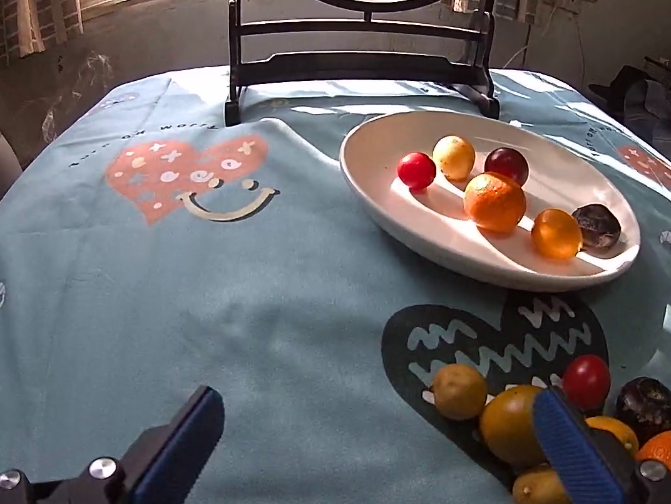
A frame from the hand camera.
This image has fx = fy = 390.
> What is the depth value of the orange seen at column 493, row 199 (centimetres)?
Approx. 24.7cm
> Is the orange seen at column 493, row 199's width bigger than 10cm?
Nope
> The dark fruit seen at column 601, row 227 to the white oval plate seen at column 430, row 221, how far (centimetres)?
Approx. 13.4cm
